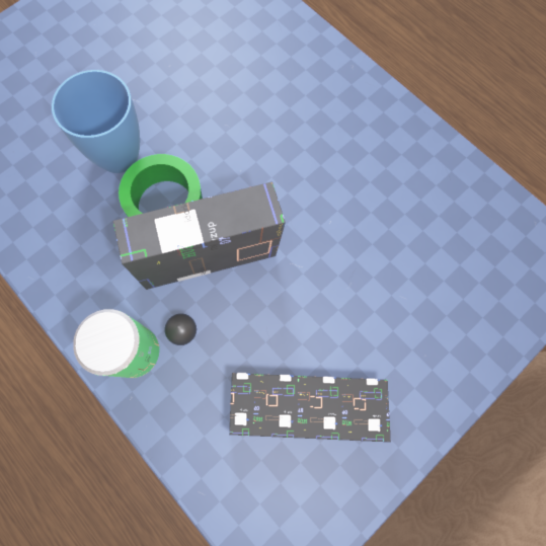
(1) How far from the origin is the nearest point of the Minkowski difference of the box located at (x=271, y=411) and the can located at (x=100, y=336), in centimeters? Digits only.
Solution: 9.5
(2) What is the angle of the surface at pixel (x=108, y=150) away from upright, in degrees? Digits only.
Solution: 4
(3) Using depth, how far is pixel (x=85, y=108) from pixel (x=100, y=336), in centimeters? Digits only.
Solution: 32.0
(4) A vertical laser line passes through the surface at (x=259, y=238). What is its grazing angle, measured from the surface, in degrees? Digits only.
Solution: 0
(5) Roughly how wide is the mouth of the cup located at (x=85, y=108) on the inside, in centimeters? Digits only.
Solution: 8.9
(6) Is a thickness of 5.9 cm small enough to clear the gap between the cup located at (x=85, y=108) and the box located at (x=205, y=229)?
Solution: yes
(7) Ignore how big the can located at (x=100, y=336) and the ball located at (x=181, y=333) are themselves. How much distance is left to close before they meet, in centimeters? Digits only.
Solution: 1.3
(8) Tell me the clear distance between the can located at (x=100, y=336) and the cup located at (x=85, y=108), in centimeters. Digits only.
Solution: 20.5
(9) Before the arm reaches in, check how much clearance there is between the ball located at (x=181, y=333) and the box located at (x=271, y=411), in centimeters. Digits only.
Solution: 6.4
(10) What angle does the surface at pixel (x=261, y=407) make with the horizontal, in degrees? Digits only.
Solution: 0
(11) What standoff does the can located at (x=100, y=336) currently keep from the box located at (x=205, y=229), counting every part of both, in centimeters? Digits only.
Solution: 4.8
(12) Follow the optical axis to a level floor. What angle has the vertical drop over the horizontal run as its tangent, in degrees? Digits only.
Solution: 74
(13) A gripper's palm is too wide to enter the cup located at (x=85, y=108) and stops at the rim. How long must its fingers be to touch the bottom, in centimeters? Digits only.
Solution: 11.0
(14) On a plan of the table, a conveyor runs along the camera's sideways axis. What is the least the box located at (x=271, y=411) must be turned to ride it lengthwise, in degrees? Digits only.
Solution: 1
